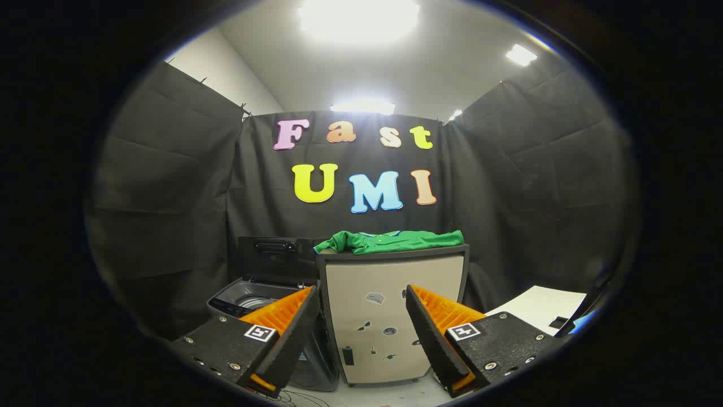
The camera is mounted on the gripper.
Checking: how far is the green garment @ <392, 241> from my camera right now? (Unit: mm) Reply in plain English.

About 436 mm.

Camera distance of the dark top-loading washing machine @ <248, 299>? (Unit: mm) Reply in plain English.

The depth is 543 mm.

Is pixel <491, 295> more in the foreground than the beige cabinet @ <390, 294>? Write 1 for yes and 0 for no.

0

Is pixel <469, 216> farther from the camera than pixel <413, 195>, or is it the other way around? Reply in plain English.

Pixel <413, 195>, it's more distant.

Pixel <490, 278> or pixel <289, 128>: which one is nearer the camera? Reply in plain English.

That's pixel <490, 278>.

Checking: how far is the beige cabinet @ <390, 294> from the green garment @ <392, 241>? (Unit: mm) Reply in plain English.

Roughly 145 mm.

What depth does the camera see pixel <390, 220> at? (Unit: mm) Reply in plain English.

1244 mm.

